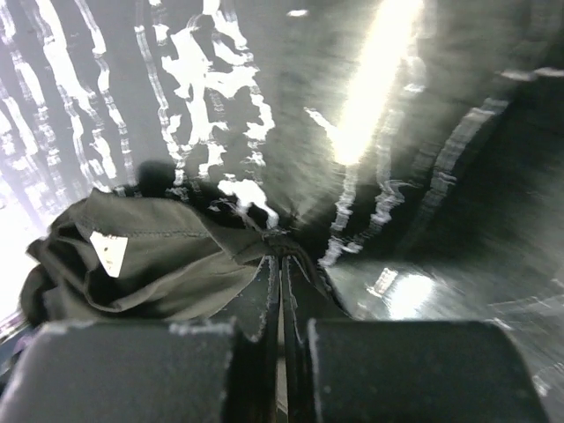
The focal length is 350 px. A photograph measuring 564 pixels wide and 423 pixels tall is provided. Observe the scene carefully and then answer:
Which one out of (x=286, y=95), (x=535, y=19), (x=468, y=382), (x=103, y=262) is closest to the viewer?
(x=468, y=382)

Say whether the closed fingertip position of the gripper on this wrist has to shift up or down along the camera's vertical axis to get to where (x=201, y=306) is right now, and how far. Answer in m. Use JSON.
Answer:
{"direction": "down", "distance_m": 0.037}

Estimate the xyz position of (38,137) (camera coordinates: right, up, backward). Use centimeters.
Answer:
(-19.8, 6.3, -27.3)

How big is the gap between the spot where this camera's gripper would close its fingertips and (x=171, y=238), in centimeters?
7.5

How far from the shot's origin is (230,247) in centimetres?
15.2

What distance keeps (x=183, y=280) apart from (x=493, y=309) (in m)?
0.16

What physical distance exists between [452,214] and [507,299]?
30 millimetres

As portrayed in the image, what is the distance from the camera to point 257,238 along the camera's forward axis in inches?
5.92

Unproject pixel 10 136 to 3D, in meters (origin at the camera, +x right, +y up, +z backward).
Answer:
(-0.261, 0.075, -0.323)

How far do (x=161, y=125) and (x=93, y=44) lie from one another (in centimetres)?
4.8

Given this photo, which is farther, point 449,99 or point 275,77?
point 275,77

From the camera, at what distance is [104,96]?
0.17m

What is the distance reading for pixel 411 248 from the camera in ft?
0.35

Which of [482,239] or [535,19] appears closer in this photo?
[535,19]

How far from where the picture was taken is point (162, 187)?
0.617 ft

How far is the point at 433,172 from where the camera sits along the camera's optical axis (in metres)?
0.09

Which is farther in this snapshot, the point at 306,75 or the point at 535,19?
the point at 306,75

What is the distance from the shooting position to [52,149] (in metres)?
0.27

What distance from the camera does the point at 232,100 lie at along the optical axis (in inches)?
4.76

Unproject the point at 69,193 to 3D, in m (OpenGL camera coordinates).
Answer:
(-0.192, 0.019, -0.304)

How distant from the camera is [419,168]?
93mm

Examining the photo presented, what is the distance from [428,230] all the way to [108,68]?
0.15 metres

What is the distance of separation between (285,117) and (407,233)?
0.05 m

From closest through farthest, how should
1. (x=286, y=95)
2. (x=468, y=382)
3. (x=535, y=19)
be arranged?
1. (x=468, y=382)
2. (x=535, y=19)
3. (x=286, y=95)

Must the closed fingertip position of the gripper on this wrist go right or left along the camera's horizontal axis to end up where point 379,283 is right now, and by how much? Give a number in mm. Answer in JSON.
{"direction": "right", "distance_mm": 36}

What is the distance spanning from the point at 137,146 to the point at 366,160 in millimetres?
131

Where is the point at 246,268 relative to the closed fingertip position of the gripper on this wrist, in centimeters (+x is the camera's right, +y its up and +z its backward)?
(-1.8, -0.7, -2.4)
